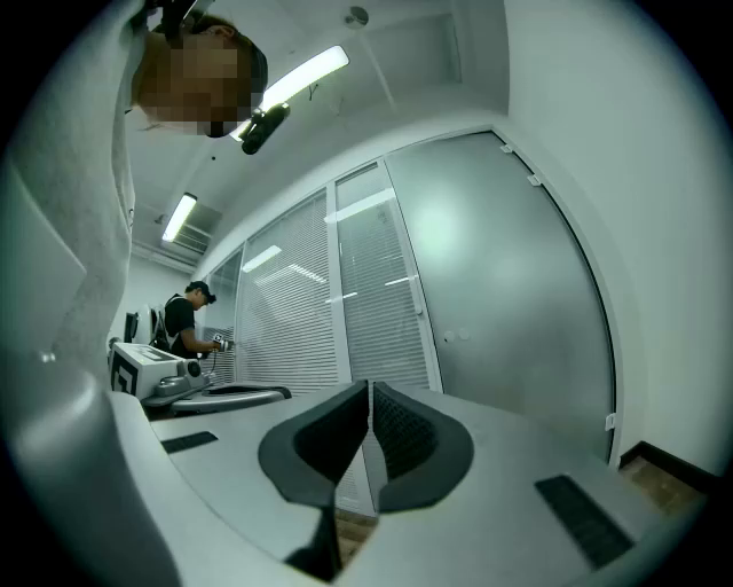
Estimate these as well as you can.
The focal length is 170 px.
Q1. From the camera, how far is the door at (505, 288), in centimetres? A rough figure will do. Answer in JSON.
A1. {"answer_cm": 62}

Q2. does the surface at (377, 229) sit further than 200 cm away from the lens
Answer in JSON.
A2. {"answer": false}

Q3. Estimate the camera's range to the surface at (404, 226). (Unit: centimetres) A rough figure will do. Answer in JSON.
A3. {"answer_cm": 89}

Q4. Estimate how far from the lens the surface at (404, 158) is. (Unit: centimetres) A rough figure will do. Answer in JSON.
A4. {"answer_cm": 101}

